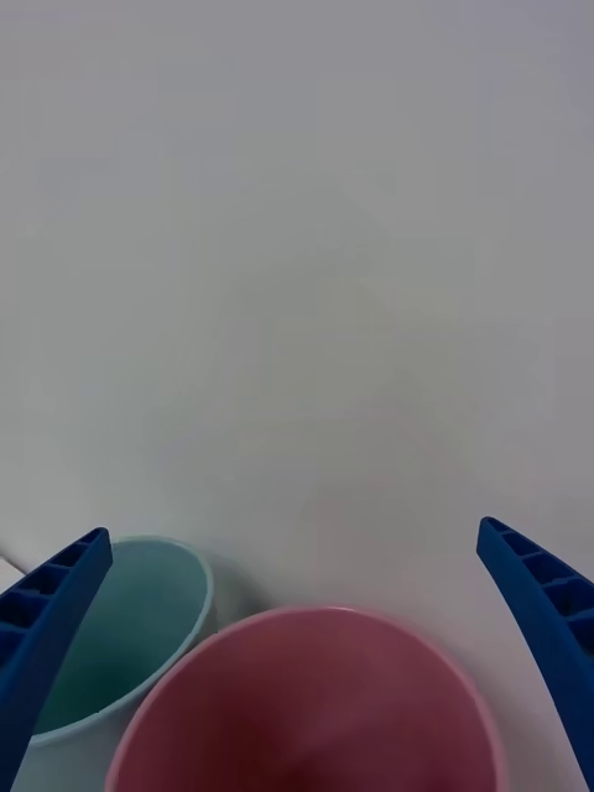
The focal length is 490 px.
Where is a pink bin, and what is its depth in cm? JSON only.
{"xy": [316, 699], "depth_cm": 29.4}
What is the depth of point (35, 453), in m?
0.539
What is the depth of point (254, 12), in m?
0.214
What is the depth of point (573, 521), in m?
0.206
